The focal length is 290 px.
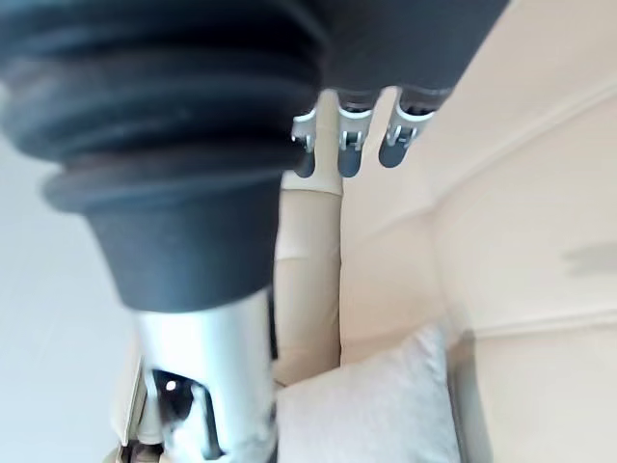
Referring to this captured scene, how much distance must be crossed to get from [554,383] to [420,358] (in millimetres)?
116

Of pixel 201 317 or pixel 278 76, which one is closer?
pixel 278 76

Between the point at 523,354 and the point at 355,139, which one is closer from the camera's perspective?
the point at 355,139

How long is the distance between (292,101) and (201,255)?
0.138 ft

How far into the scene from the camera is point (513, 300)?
292 millimetres

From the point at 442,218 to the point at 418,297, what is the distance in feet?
0.391

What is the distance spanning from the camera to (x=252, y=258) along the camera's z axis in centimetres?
8.5

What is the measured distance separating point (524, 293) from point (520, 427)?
12.3cm

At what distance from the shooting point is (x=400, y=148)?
144mm

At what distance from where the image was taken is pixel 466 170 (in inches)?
15.15

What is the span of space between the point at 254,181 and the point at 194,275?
3.0cm

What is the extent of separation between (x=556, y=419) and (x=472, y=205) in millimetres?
230

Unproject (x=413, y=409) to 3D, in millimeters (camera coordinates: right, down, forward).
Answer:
(116, 174, 301)

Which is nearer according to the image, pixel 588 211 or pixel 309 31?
pixel 309 31

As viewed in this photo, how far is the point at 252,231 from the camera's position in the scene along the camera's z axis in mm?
79

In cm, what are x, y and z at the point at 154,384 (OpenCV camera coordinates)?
(-5.3, 5.1, 10.5)

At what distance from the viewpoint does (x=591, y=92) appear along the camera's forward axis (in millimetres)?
263

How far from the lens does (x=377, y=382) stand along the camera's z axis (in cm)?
32.4

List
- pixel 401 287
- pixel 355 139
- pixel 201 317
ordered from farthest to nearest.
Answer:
pixel 401 287
pixel 355 139
pixel 201 317

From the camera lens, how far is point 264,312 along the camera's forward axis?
96mm

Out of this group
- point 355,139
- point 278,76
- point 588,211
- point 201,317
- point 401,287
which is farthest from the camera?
point 401,287

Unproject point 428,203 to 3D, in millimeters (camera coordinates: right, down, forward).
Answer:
(197, -60, 448)

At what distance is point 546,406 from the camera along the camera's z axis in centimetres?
24.8
